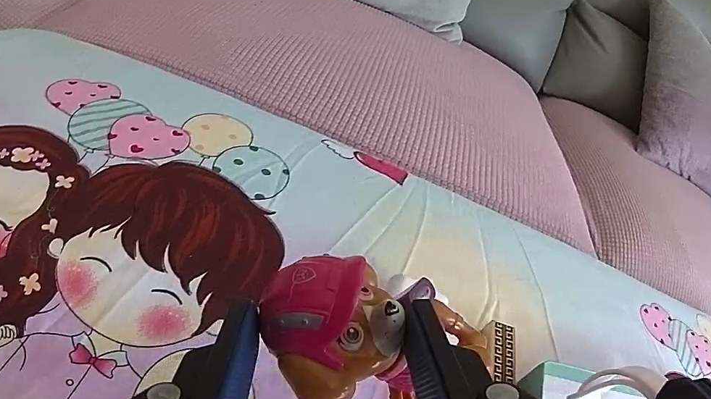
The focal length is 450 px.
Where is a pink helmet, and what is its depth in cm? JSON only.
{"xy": [311, 300], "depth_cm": 11.0}
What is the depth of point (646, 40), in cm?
80.5
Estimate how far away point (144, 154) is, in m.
0.30
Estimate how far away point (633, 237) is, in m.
0.50
